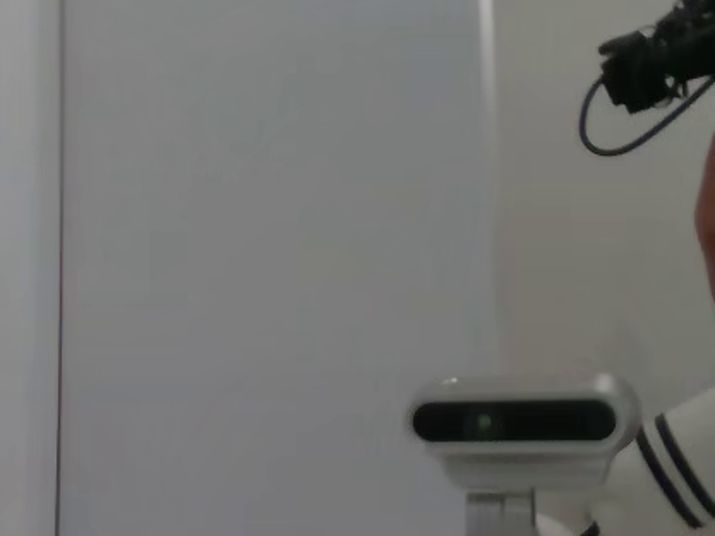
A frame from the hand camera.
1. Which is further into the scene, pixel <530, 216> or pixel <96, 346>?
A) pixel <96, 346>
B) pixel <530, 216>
B
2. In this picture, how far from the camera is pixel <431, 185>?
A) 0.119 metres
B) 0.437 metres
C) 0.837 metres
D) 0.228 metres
C
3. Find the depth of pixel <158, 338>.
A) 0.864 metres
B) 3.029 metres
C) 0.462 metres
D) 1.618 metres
A
